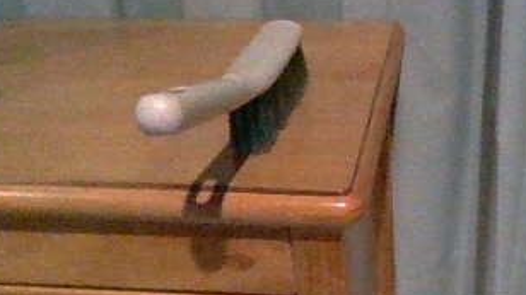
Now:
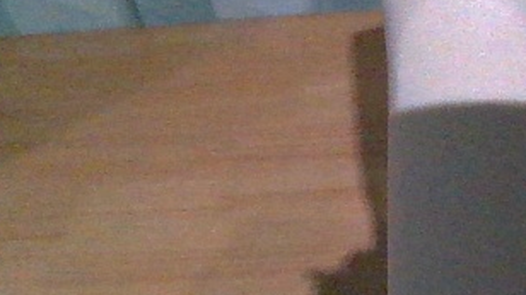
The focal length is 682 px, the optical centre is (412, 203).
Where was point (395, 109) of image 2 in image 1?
moved
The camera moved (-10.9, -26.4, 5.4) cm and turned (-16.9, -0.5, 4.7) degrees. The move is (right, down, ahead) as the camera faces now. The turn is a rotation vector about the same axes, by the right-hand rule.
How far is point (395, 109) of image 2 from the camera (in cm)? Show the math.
Same point in image 1: it moved, so can't triangulate
Depth by eye ≈ 9.2 cm
